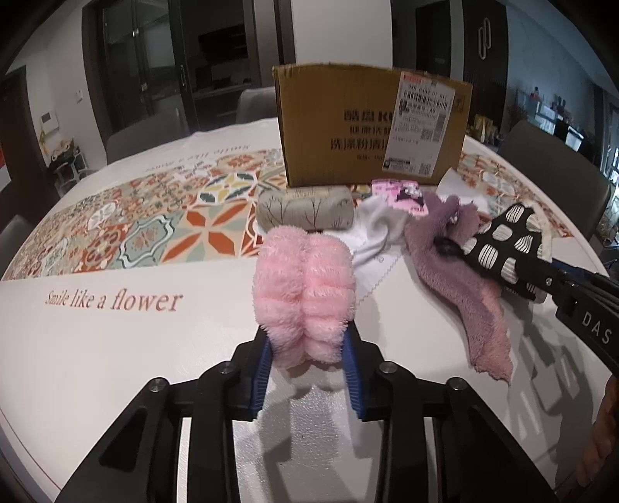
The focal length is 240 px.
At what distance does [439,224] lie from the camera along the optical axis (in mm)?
172

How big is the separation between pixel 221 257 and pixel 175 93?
350.0cm

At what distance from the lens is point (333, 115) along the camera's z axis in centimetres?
21.2

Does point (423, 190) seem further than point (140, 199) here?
No

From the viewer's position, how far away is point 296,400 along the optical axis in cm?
12.0

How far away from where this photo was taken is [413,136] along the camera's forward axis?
0.747ft

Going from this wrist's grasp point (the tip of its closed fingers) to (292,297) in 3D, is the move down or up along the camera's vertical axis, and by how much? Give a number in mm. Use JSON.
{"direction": "up", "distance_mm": 19}

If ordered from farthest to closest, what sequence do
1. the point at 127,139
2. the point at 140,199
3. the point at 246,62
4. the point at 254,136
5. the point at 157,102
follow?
the point at 246,62 > the point at 157,102 > the point at 127,139 > the point at 254,136 > the point at 140,199

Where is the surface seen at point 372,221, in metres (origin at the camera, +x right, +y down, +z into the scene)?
(0.055, -0.036, 0.194)

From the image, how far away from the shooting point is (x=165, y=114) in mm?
598

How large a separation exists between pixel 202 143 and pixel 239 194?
359 mm

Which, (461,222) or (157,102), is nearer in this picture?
(461,222)

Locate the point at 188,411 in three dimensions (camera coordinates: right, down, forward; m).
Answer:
(-0.039, 0.049, 0.061)

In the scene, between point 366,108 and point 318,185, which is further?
point 318,185

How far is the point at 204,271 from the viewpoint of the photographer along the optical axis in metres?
0.196

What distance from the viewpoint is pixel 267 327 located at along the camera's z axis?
0.350 feet

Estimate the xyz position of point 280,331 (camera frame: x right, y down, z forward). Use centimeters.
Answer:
(-1.2, 3.1, 10.5)

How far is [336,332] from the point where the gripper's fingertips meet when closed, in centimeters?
2.9

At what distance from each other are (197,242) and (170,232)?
0.169 feet

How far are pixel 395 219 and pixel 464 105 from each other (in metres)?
0.188

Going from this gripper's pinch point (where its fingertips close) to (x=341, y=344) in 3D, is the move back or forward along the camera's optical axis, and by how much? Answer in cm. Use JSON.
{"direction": "back", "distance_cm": 2.3}

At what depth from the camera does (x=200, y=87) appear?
8.637 ft

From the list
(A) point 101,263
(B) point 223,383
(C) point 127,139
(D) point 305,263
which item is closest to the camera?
(B) point 223,383

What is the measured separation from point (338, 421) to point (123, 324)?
18.7cm

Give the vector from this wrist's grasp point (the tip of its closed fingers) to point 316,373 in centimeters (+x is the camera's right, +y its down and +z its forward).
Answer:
(0.6, 3.1, 0.1)

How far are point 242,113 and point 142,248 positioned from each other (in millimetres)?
600

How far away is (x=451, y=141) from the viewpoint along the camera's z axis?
22.8 cm
